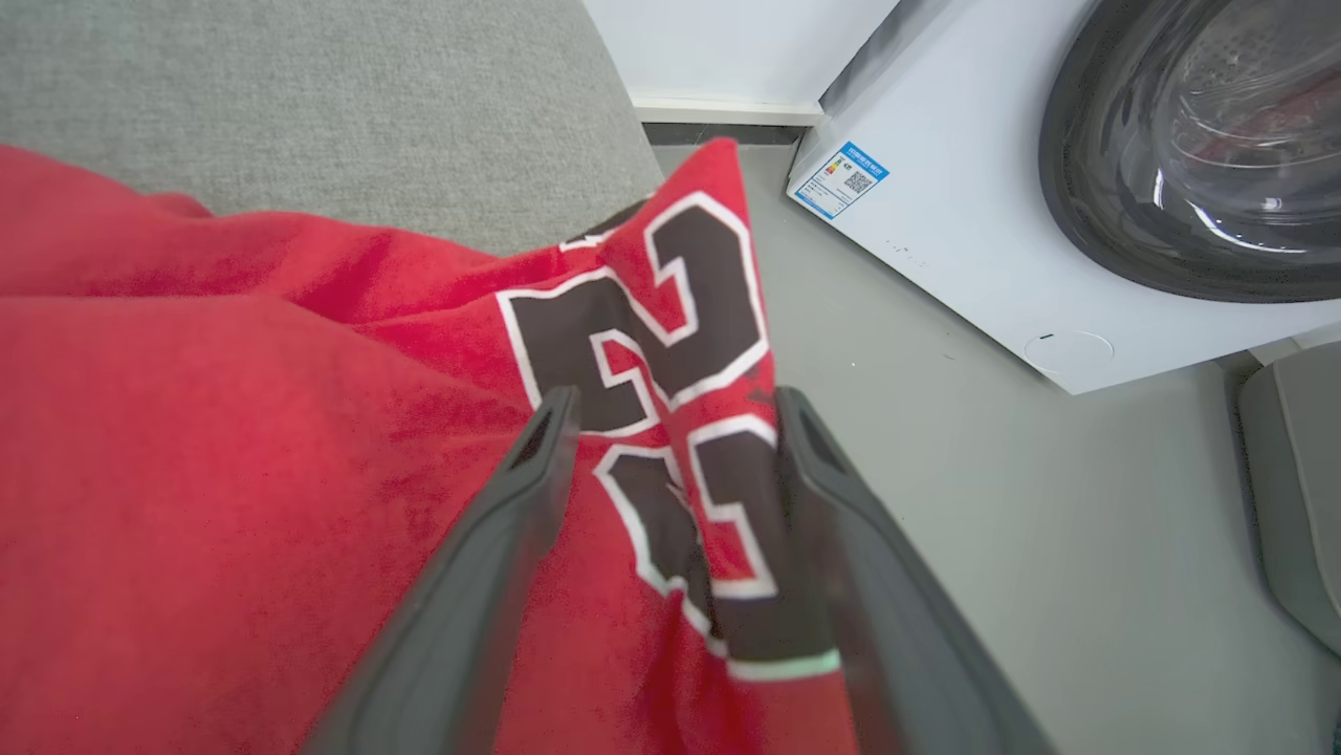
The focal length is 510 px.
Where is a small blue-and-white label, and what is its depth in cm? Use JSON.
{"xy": [840, 179], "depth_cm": 72.6}
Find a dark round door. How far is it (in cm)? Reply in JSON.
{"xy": [1205, 147], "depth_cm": 46.0}
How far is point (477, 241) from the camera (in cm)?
15.1
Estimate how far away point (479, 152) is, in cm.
16.3
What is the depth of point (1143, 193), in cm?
50.8
